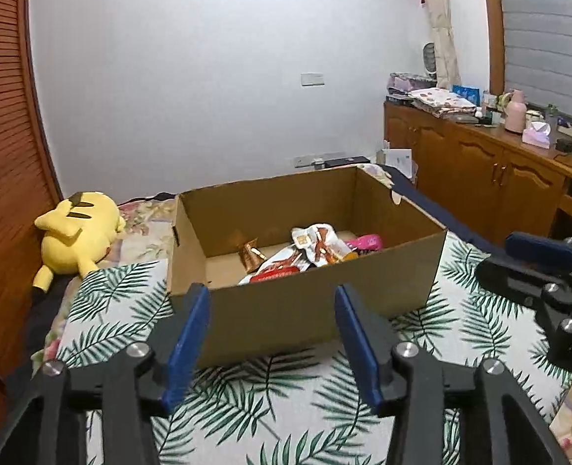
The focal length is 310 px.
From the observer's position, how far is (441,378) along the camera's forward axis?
6.9 centimetres

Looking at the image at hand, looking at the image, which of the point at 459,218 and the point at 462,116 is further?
the point at 459,218

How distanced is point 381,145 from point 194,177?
4.907 feet

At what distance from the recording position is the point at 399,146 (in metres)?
2.119

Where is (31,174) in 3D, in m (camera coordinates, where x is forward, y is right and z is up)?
(0.772, -0.883, 0.186)

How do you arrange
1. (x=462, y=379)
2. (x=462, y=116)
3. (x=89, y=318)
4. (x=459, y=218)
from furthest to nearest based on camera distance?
(x=459, y=218), (x=462, y=116), (x=89, y=318), (x=462, y=379)

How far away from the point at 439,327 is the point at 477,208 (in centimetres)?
146.5

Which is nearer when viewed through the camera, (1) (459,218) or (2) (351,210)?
(2) (351,210)

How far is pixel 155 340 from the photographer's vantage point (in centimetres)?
8.4

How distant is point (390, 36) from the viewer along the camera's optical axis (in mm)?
1889

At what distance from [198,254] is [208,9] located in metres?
1.817

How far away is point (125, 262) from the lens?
0.918m

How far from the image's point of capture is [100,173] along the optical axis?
1842 mm

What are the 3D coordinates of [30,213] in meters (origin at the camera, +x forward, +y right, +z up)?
(0.746, -0.843, 0.044)

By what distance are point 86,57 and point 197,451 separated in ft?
7.067

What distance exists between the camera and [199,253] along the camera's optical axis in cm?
47.3

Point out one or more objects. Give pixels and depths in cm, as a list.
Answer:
- leaf-print bedcover [276,427]: 25.8 cm

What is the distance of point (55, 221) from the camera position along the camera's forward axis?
77.5 cm
